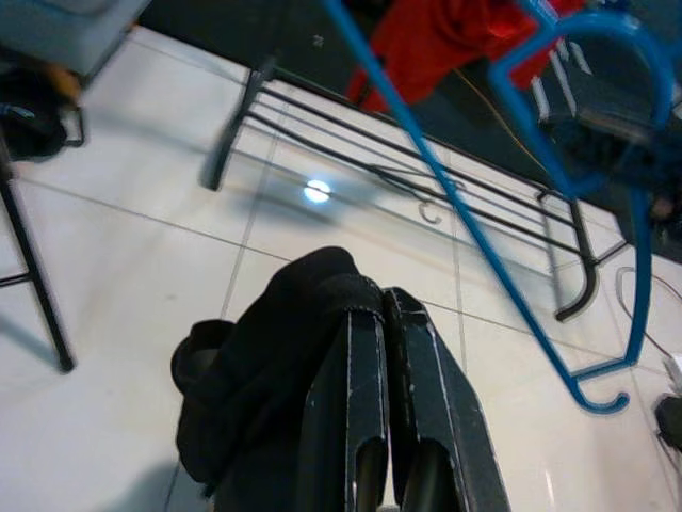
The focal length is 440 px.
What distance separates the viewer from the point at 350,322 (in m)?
0.080

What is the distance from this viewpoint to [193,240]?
2.965 feet

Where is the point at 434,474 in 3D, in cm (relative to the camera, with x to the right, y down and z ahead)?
(1.3, 3.2, 6.2)

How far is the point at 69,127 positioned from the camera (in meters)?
0.902

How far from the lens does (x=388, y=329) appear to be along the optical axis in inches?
3.31

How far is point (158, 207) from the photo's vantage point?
2.985 ft

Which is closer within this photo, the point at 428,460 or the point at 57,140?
the point at 428,460

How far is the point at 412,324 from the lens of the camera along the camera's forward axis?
82 millimetres

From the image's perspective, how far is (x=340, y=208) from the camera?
3.674 feet

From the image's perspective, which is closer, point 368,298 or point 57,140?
point 368,298

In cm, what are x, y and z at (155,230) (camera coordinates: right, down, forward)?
(-39.3, -4.8, 88.6)

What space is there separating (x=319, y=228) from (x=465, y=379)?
3.226 feet

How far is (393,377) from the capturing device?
7.5 cm

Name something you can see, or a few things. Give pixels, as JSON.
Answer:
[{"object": "bunched black cloth", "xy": [266, 362]}]

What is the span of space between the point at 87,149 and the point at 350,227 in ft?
2.030

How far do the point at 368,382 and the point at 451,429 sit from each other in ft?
0.048

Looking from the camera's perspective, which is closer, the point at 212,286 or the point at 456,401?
the point at 456,401

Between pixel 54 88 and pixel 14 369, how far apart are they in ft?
1.855
